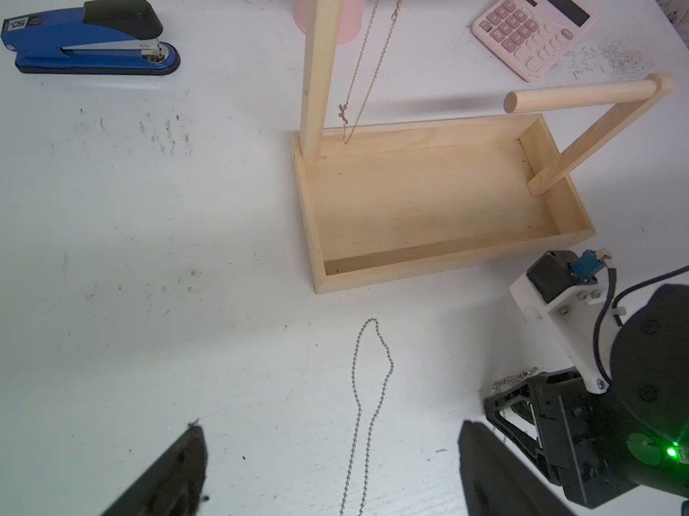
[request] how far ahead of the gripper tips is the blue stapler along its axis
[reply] about 31.7cm
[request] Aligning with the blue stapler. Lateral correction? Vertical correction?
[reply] left: 23.7cm; up: 12.5cm
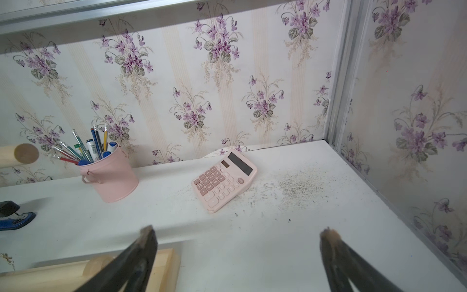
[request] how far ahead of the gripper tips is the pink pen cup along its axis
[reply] about 25.9cm
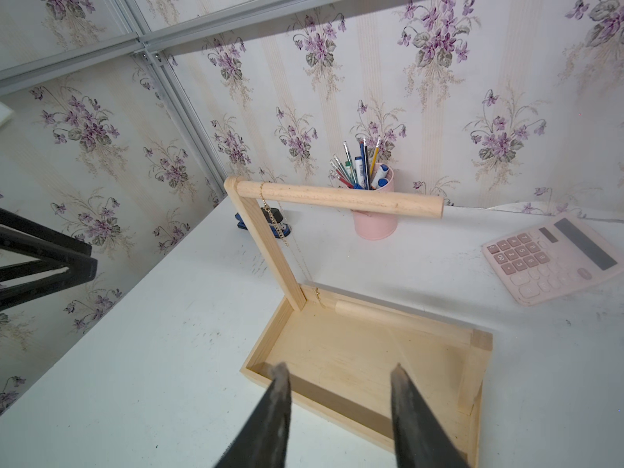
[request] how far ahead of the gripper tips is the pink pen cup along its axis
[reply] about 40.7cm
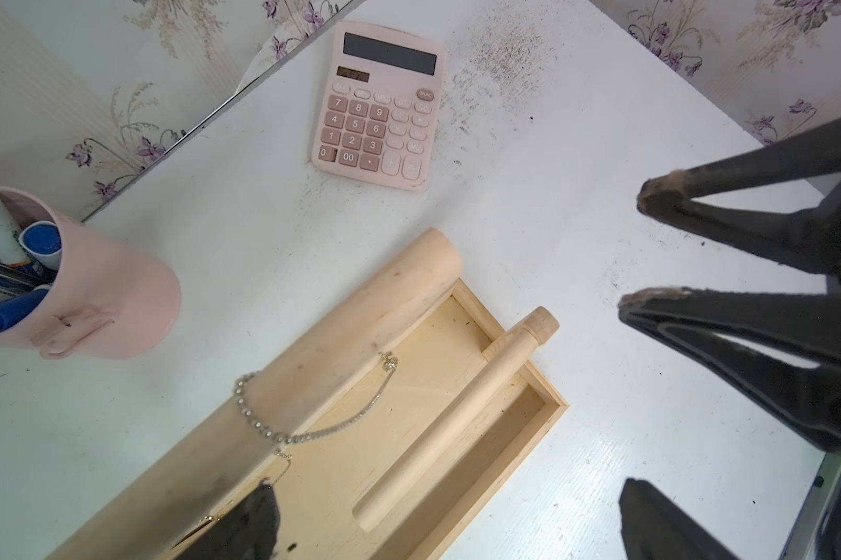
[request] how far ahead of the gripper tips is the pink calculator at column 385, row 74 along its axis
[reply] about 36.8cm
